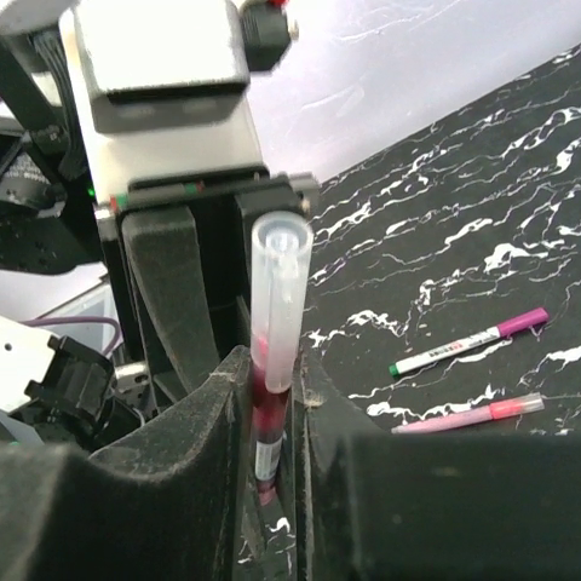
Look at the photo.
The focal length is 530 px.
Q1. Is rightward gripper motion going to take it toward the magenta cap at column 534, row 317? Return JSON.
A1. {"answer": true}

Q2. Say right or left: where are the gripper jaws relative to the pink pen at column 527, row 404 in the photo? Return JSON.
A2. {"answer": "left"}

